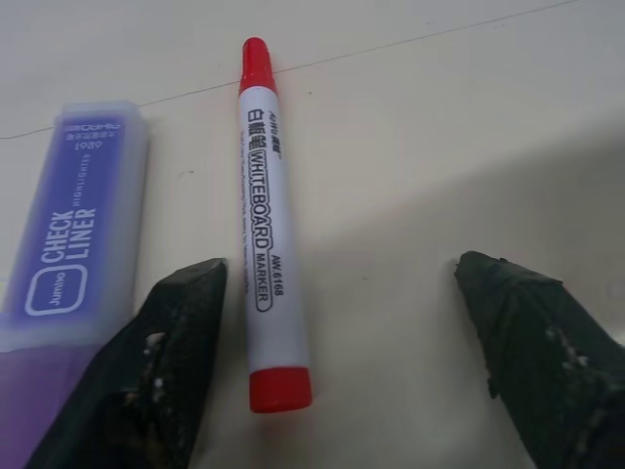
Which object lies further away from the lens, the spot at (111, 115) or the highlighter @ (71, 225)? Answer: The spot at (111, 115), by depth.
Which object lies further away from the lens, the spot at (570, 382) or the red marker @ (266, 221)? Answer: The red marker @ (266, 221), by depth.
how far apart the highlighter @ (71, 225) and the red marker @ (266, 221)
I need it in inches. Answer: roughly 2.0 inches
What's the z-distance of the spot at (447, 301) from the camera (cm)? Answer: Somewhere near 10.3 centimeters.
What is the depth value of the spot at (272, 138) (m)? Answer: About 0.123 meters from the camera.
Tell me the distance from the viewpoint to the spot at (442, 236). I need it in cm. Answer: About 11.4 centimeters from the camera.
